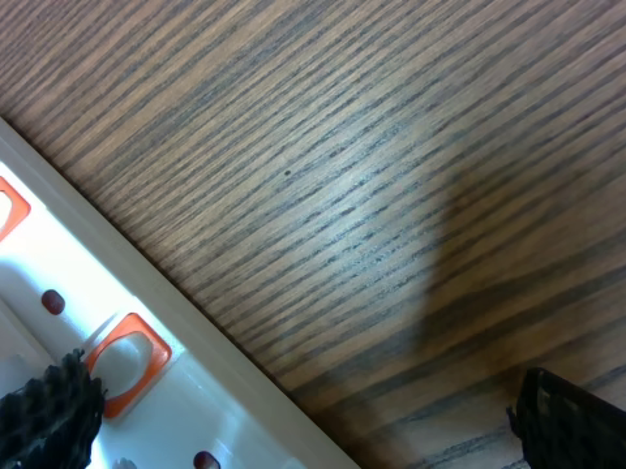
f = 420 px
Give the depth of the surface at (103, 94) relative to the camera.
Approximately 12.7 cm
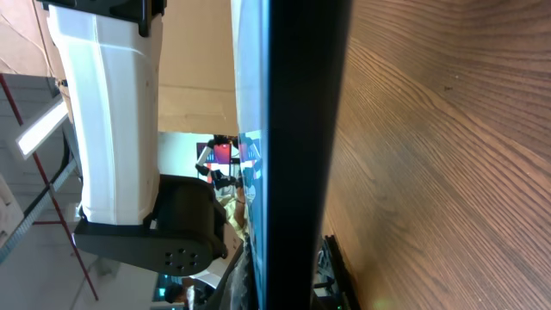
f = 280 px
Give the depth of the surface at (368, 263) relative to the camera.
Approximately 45.0 cm
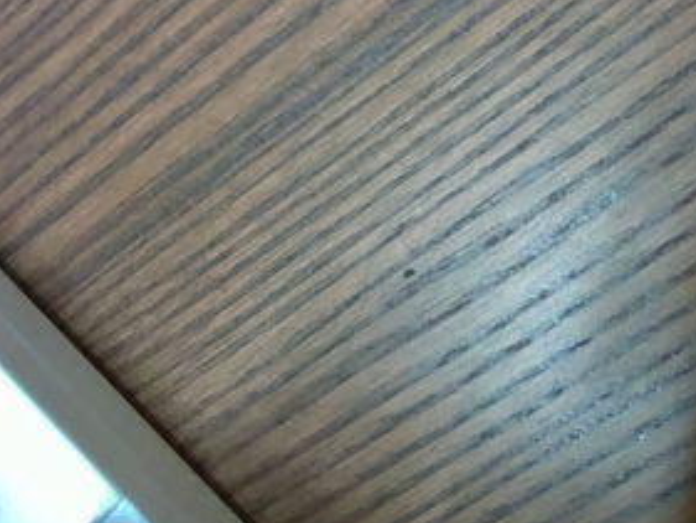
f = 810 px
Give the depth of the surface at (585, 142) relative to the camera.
Approximately 11.0 cm
